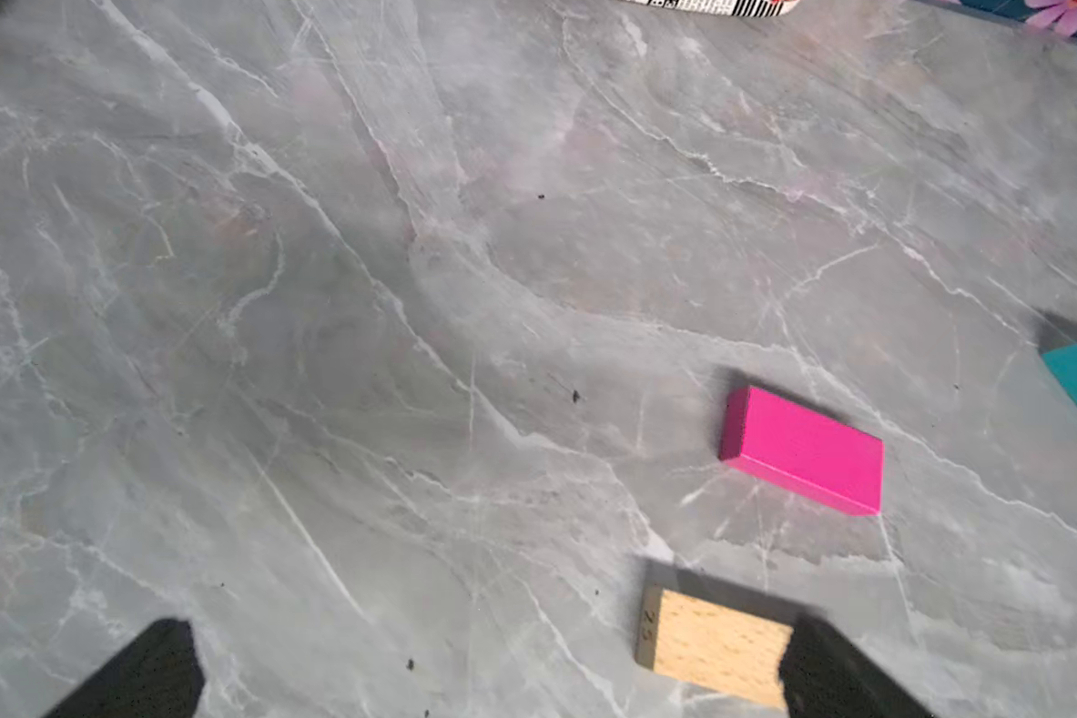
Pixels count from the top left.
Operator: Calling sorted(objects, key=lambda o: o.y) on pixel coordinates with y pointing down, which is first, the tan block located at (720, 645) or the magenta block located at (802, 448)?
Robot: the magenta block
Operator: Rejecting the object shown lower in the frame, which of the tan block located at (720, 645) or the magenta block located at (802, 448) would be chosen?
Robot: the magenta block
